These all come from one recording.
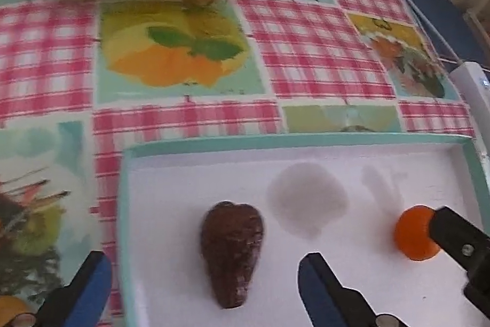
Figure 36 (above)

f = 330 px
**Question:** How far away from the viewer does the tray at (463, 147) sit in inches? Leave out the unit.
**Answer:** 9.1

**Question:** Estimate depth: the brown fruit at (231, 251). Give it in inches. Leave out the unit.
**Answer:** 6.2

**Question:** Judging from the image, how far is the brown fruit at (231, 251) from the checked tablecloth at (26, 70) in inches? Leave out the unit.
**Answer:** 7.1

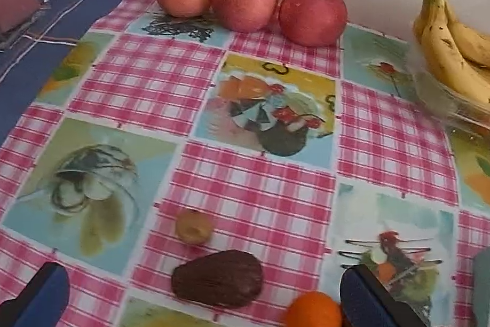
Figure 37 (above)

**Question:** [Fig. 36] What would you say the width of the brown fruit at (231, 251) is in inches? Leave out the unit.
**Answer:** 1.2

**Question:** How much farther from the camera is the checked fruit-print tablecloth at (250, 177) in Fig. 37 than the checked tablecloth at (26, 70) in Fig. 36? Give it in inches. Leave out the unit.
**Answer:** 2.0

